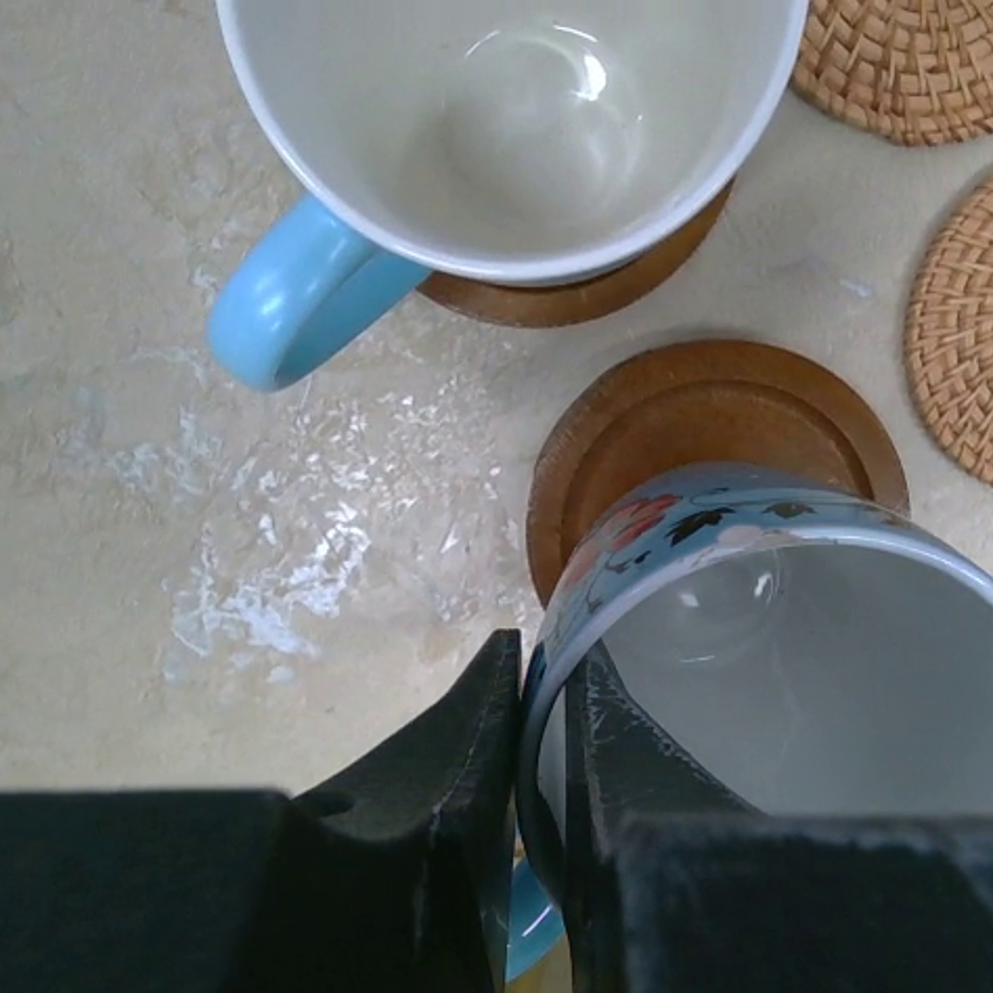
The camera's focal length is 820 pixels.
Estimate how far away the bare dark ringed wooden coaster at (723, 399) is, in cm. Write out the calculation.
True size ~ 9.8 cm
Edges: (530, 493), (870, 408)
Apparent size = sqrt((870 - 530)**2 + (493 - 408)**2) = 350 px
Distance = focal length * true size / apparent size = 820 * 9.8 / 350 = 23.0 cm
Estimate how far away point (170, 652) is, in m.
0.250
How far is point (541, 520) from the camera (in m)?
0.232
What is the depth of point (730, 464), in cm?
19.9
